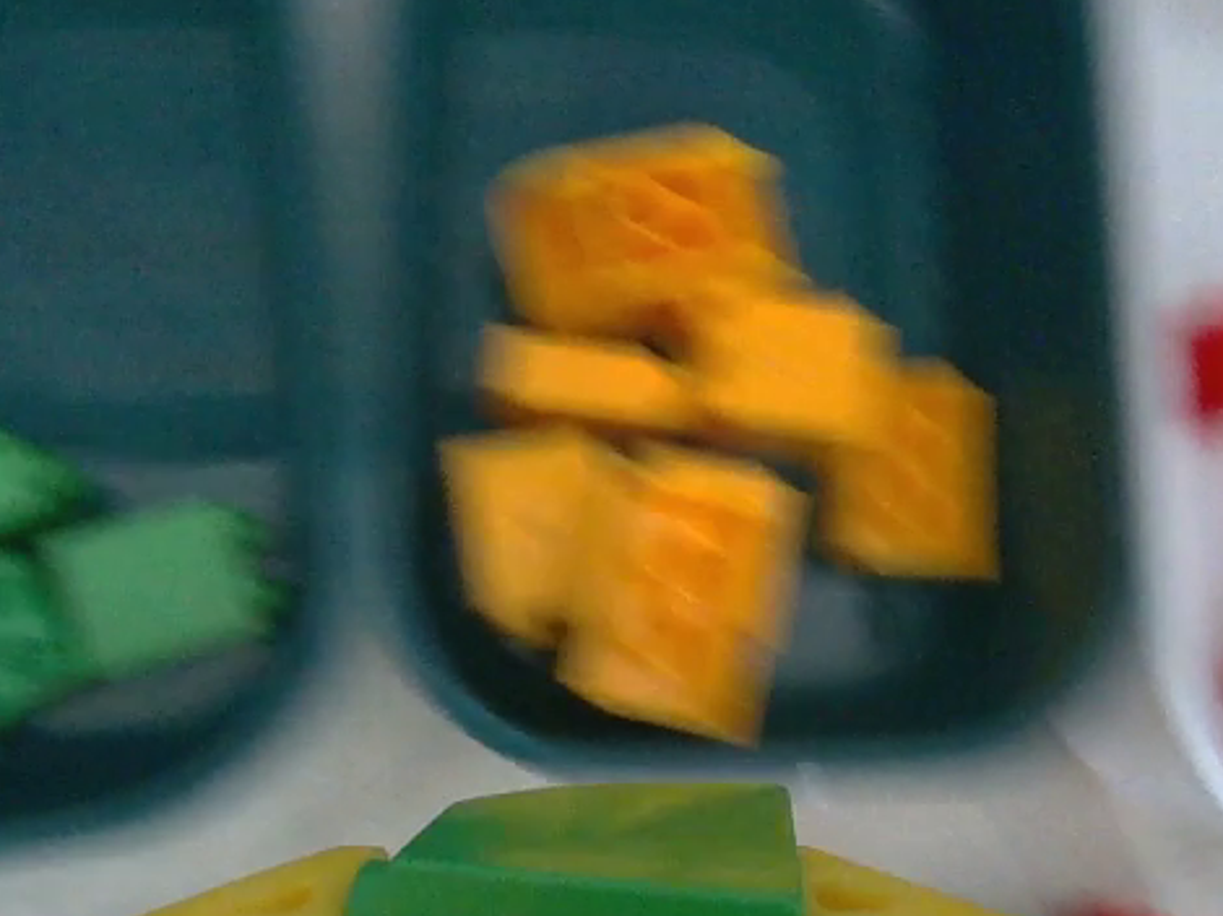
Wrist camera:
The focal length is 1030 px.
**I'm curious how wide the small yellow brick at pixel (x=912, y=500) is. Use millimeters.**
42 mm

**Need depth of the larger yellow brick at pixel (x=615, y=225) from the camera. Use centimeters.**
23.1 cm

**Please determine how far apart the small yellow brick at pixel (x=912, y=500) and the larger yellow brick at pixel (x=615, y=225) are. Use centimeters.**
9.9 cm

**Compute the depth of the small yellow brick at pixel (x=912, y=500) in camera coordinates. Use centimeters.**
25.0 cm

